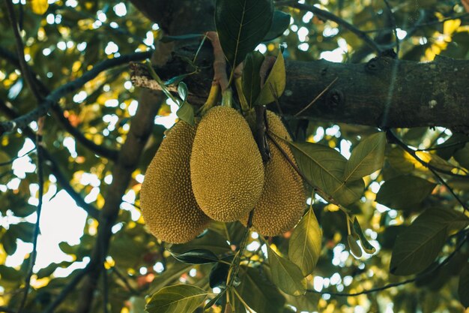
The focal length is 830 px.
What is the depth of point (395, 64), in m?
2.254
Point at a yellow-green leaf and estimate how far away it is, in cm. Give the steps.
Position in the image: (306, 243)
Endpoints: (303, 275), (309, 209)
Apparent span = √((309 − 303)² + (275 − 209)²) = 66 px
Actual span ≈ 16.0 cm
Depth = focal length × actual span / apparent span = 830 × 16.0 / 66 = 201.2 cm
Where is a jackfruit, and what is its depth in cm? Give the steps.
Position in the image: (279, 187)
Endpoints: (277, 235), (280, 119)
Apparent span = √((280 − 277)² + (235 − 119)²) = 116 px
Actual span ≈ 27.9 cm
Depth = focal length × actual span / apparent span = 830 × 27.9 / 116 = 199.6 cm
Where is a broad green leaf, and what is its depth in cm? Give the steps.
Position in the image: (327, 171)
Endpoints: (288, 142), (357, 199)
Apparent span = √((357 − 288)² + (199 − 142)²) = 89 px
Actual span ≈ 21.8 cm
Depth = focal length × actual span / apparent span = 830 × 21.8 / 89 = 203.3 cm
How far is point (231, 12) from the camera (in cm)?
198.0
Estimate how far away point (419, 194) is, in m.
2.532
